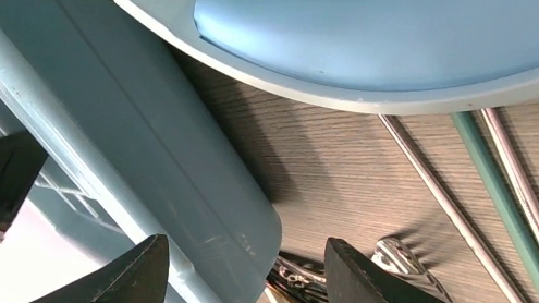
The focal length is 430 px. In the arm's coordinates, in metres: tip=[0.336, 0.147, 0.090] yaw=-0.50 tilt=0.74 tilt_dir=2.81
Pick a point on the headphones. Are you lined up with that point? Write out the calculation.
Headphones: pixel (393, 25)
Spot straight below the gripper: (364, 123)
Offset right in the picture ≈ 0.013 m
Offset up in the picture ≈ 0.073 m
Picture right, in the arm's axes = (cos(yaw), sin(yaw)) = (cos(-0.50), sin(-0.50)) = (0.878, -0.479)
Picture up, in the arm's axes = (-sin(yaw), cos(yaw)) = (0.479, 0.878)
Move = offset right * picture right + offset up * picture up = 0.013 * (0.878, -0.479) + 0.073 * (0.479, 0.878) = (0.046, 0.058) m
New position = tip + move = (0.336, 0.147) + (0.046, 0.058) = (0.382, 0.205) m
Length of the move = sqrt(0.046^2 + 0.058^2) = 0.074 m
Lined up (within 0.02 m)? 0.074 >= 0.02, so no
